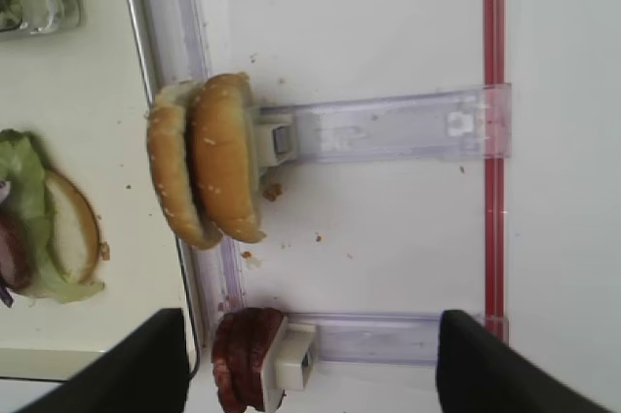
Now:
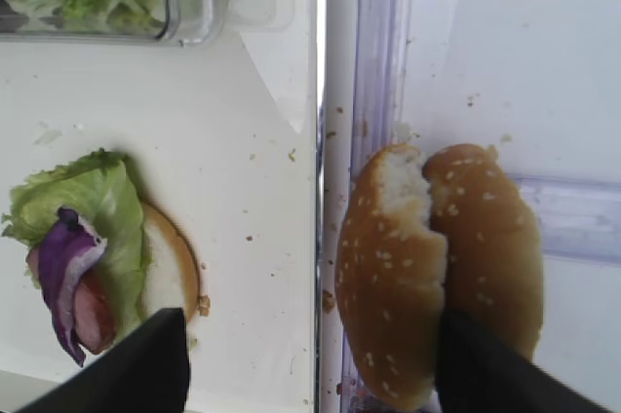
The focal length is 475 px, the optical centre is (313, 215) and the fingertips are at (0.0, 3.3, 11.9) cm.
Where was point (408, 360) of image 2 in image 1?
[170, 183]
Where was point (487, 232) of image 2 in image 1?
[208, 101]
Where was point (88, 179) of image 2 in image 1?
[0, 151]
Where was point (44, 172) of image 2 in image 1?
out of view
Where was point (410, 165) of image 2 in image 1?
[184, 85]
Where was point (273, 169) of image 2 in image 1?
[135, 129]
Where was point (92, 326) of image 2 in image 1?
[7, 258]
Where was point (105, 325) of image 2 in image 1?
[17, 255]
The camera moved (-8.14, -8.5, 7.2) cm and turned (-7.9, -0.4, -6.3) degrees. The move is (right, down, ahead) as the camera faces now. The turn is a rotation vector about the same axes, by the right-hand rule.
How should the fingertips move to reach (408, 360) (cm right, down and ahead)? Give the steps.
Match in image 1: (170, 183)
Lens distortion: small
Corrected for the turn = (170, 183) rotated by (7.9, 0.4, 6.3) degrees = (179, 101)
Parallax in y = 101 - 360 = -259 px
Pixels from centre = 101 - 215 = -114 px
Depth = (focal length * move down - pixels from centre * move ahead) / parallax = (475 * (-8.5) - (-114) * 7.2) / (-259) = (-4037.5 - (-820.8)) / (-259) = -3216.7 / (-259) = 12.4 cm
Right of the camera = (x - centre x) * depth / focal length = (408 - 313) * 12.4 / 475 = 2.5 cm
Down from the camera = (y - centre y) * depth / focal length = (360 - 215) * 12.4 / 475 = 3.8 cm
Offset = (right, down, depth) - fingertips = (2.5, 3.8, 12.4) - (0.0, 3.3, 11.9) = (2.5, 0.5, 0.5) cm
Between the fingers? maybe
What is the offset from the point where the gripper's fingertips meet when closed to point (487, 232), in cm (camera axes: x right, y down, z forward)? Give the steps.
Match in image 1: (208, 101)
Lens distortion: small
Corrected for the turn = (208, 101) rotated by (7.9, 0.4, 6.3) degrees = (224, 18)
Parallax in x = 224 - 487 = -263 px
Pixels from centre = 224 - 313 = -89 px
Depth = (focal length * move right - pixels from centre * move ahead) / parallax = (475 * (-8.14) - (-89) * 7.2) / (-263) = (-3866.5 - (-640.8)) / (-263) = -3225.7 / (-263) = 12.3 cm
Right of the camera = (x - centre x) * depth / focal length = (487 - 313) * 12.3 / 475 = 4.5 cm
Down from the camera = (y - centre y) * depth / focal length = (232 - 215) * 12.3 / 475 = 0.4 cm
Offset = (right, down, depth) - fingertips = (4.5, 0.4, 12.3) - (0.0, 3.3, 11.9) = (4.5, -2.9, 0.4) cm
Between the fingers? no
